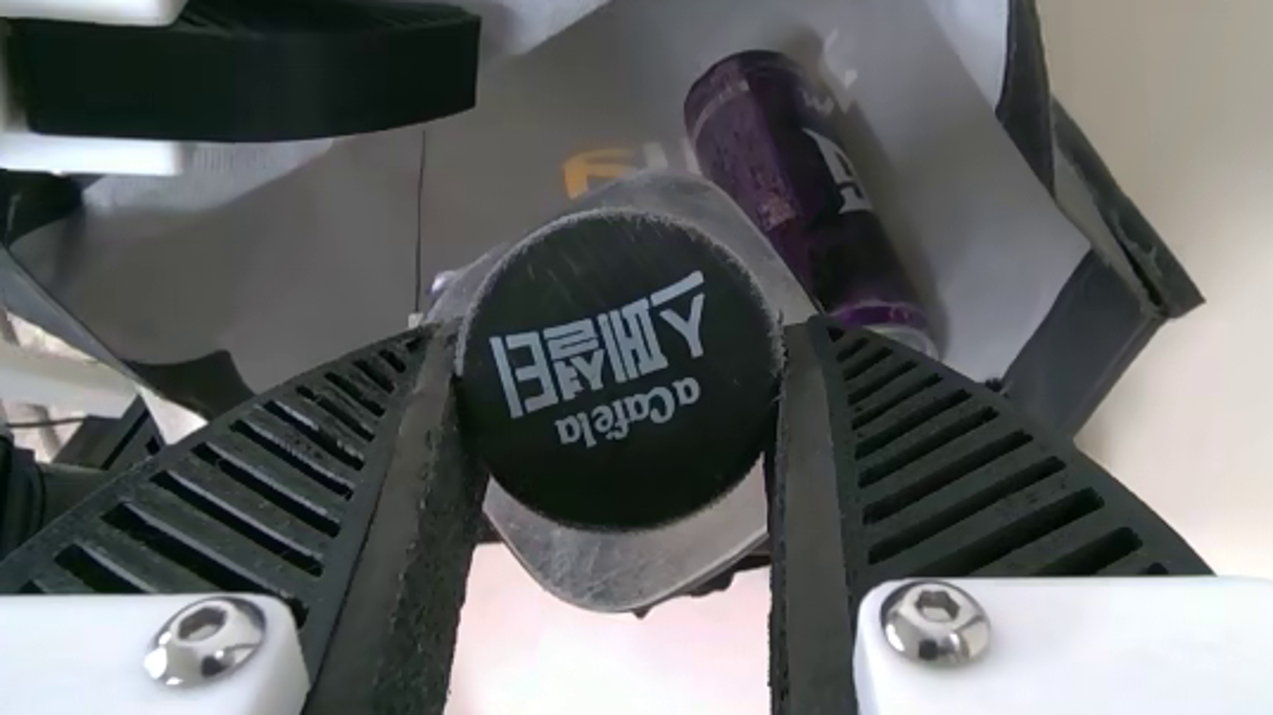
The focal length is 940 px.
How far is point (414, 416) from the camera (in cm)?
9.9
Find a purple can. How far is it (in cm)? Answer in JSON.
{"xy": [763, 122], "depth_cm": 35.0}
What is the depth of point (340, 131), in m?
0.195
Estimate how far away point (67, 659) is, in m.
0.061
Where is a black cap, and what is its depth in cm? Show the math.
Position in the image: (621, 347)
Endpoints: (459, 369), (777, 369)
Size in pixels = 777 - 459 = 318 px
Real size ≈ 3.7 cm
Distance from the camera = focal length * real size / size in pixels = 940 * 3.7 / 318 = 10.9 cm
